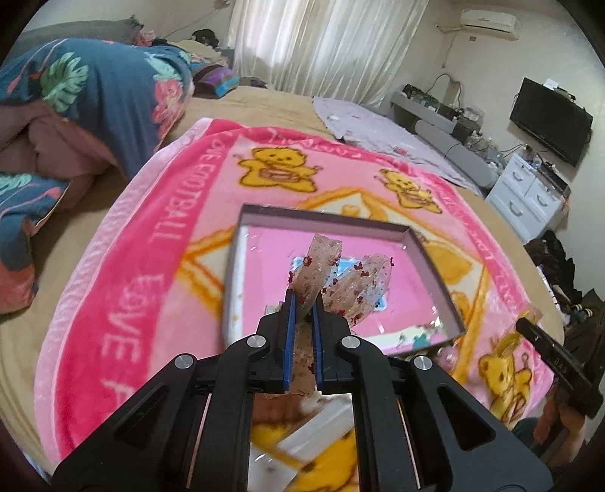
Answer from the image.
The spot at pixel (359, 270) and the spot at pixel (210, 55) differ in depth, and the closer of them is the spot at pixel (359, 270).
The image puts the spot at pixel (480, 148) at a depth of 1.54 m.
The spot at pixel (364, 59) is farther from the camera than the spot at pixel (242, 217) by 1.71 m.
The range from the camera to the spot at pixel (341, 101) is 1.54 m.
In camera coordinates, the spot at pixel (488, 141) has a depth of 1.50 m.
